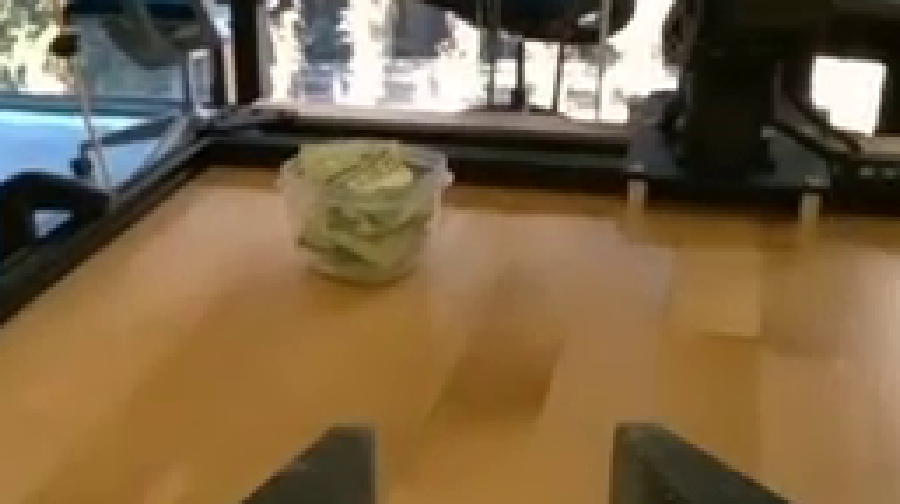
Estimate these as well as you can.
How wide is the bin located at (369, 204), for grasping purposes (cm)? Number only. 8.2
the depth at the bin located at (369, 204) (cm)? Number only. 63.4
